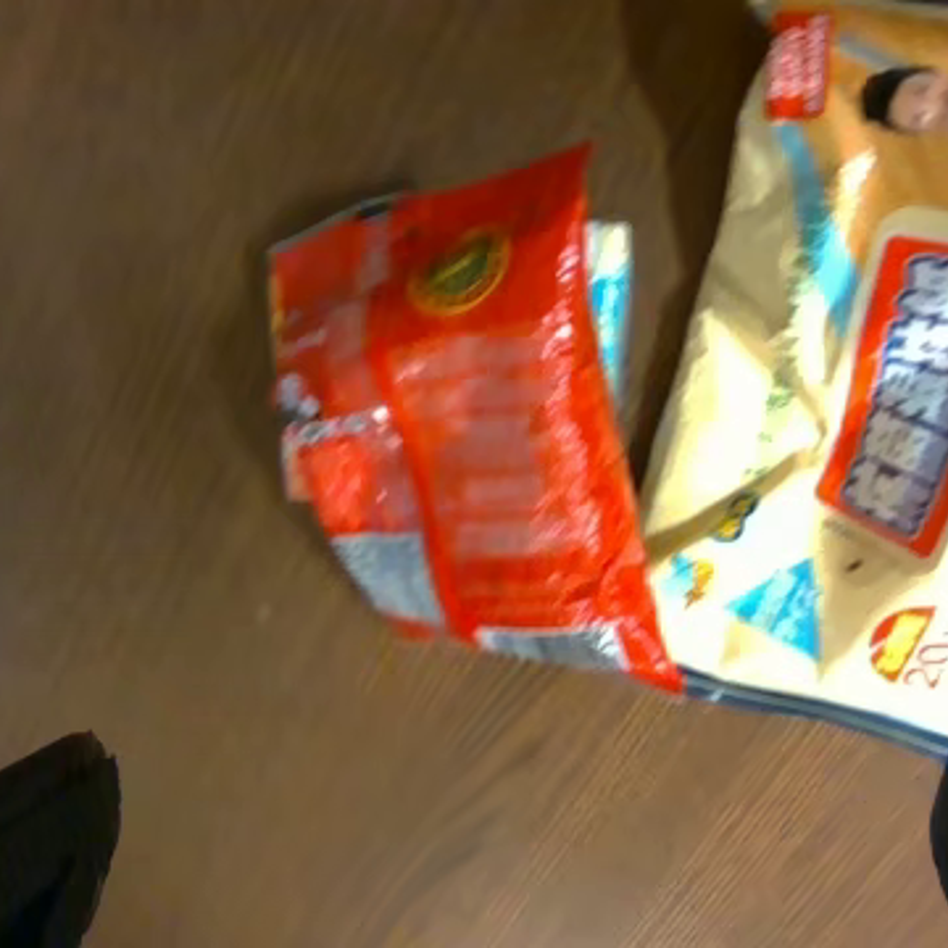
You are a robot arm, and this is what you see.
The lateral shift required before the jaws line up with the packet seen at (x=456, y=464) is 19 mm to the left.
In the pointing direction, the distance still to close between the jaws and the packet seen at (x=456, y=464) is 147 mm.
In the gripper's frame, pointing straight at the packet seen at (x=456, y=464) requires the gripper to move down.
